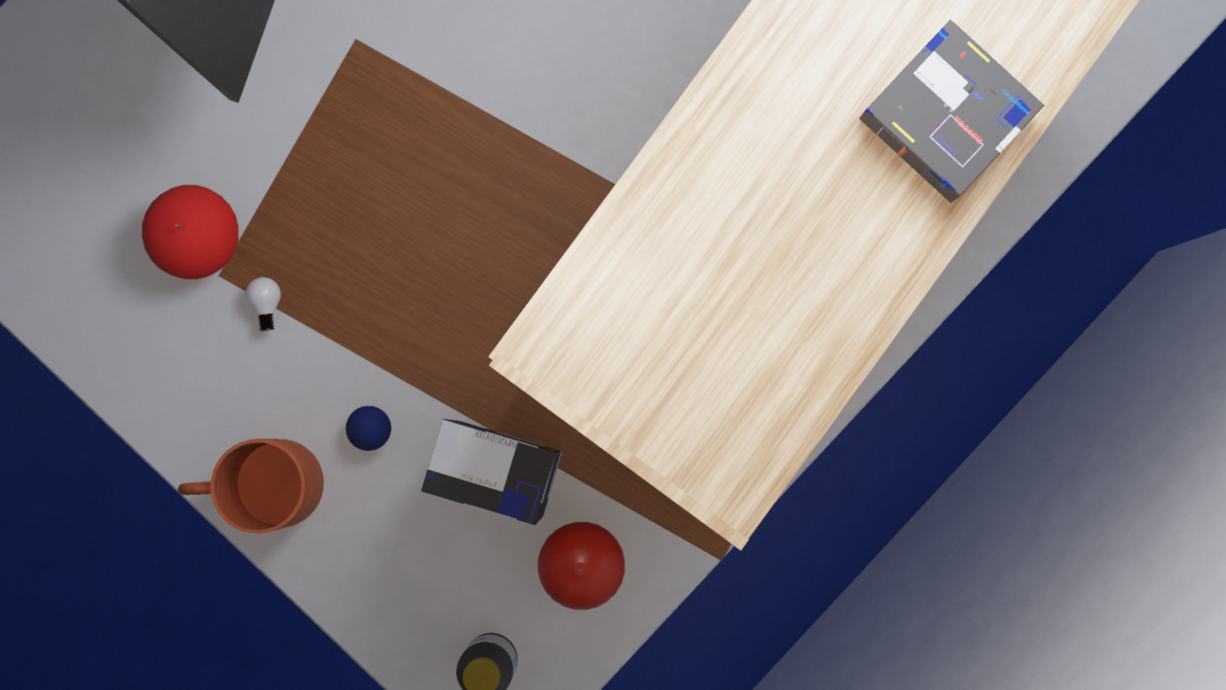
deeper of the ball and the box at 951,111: The ball.
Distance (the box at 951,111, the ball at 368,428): 2.1ft.
